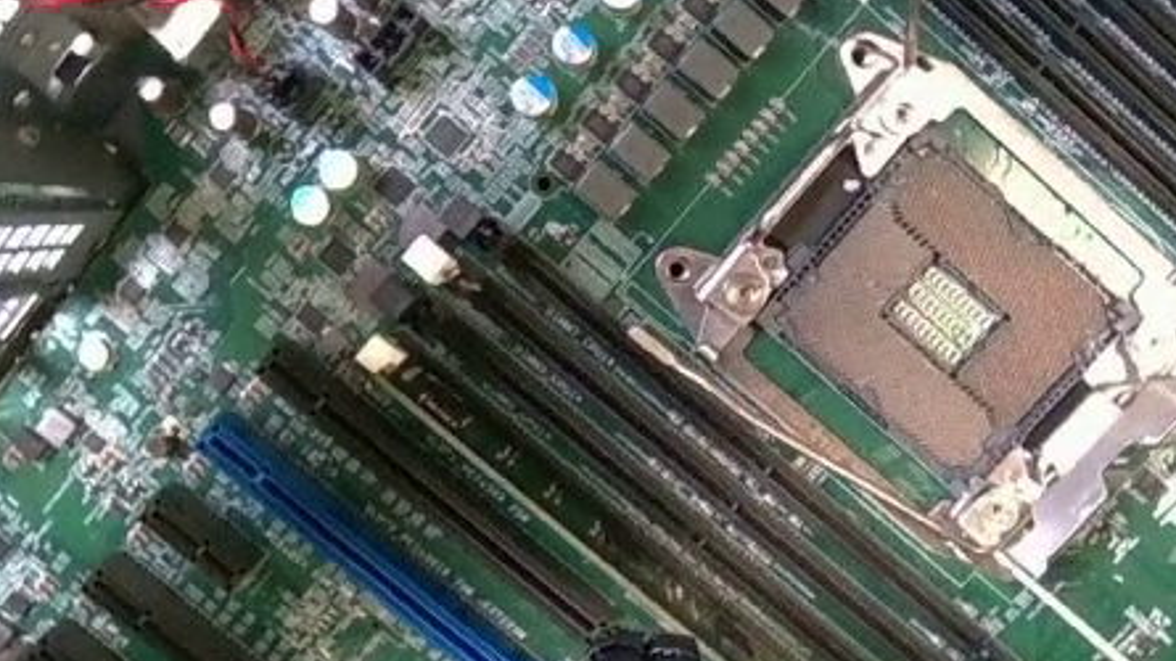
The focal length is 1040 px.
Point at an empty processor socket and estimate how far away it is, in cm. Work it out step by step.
Location: (952, 315)
Edges: (841, 222), (1053, 405)
Apparent size = √((1053 − 841)² + (405 − 222)²) = 280 px
Actual size ≈ 5.7 cm
Depth = focal length × actual size / apparent size = 1040 × 5.7 / 280 = 21.2 cm
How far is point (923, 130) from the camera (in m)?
0.203
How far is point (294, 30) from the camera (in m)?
0.210
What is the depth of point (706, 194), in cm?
21.1
